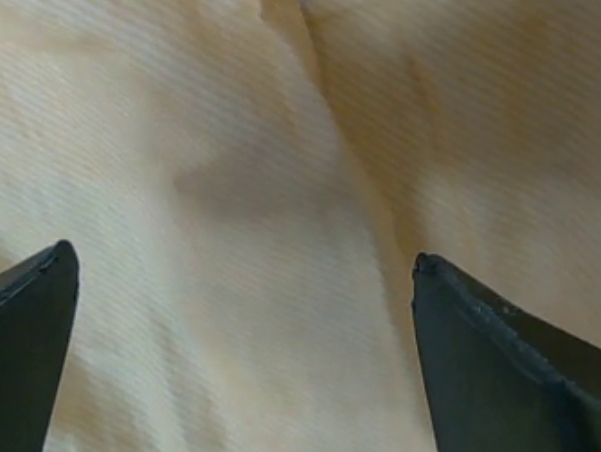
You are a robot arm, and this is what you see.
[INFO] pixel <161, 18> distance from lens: 0.173 metres.
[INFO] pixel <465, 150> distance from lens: 0.176 metres.
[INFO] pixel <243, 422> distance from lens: 0.222 metres.
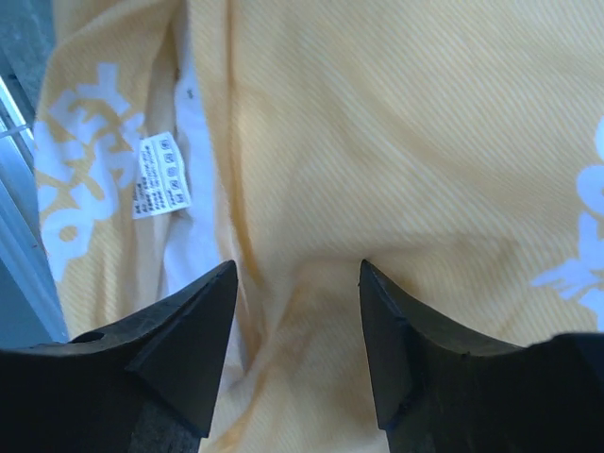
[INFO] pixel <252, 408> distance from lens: 0.175 metres.
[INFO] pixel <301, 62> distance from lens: 0.148 metres.
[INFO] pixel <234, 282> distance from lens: 0.143 metres.
